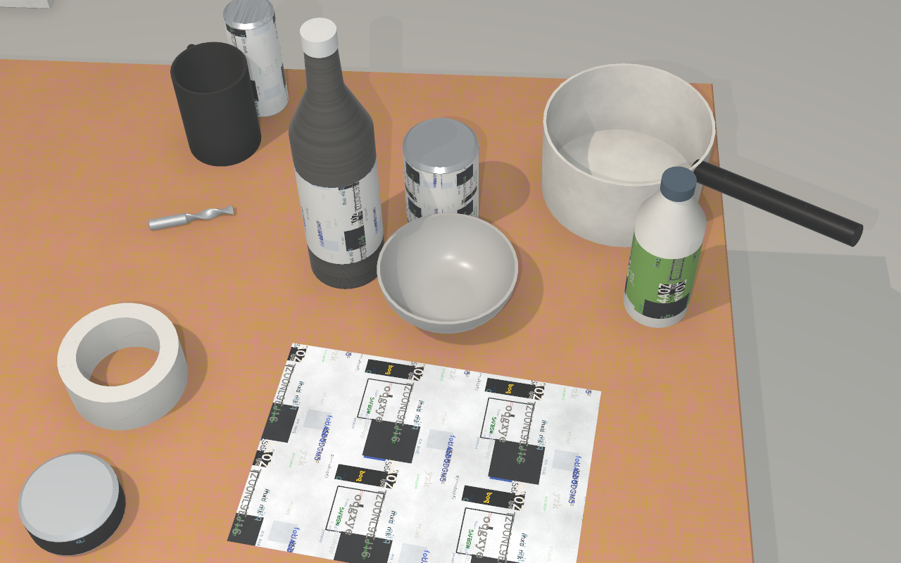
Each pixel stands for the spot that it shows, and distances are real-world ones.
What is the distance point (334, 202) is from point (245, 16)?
0.895ft

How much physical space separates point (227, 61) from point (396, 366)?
38.9cm

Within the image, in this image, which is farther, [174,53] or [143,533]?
[174,53]

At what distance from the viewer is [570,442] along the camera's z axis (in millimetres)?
1127

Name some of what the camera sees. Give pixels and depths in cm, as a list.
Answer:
- bottle (335, 167): 109.7 cm
- mug (219, 113): 127.9 cm

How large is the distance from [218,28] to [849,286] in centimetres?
133.1

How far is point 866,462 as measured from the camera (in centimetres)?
191.2

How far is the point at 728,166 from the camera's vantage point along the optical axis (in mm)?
2288

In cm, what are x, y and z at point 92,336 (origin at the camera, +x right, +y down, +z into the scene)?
(-33.2, 5.1, 116.0)

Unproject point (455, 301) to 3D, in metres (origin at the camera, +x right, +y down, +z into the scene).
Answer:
(0.004, 0.020, 1.220)

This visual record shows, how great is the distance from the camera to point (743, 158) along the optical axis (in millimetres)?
2299

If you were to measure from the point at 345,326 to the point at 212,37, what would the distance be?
1.470 m

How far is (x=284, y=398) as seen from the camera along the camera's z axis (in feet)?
3.805

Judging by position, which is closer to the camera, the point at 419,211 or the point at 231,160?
the point at 419,211

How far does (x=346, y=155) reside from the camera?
3.578 feet

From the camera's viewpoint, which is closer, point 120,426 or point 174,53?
point 120,426

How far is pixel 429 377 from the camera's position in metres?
1.171

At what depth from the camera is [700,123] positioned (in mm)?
1275
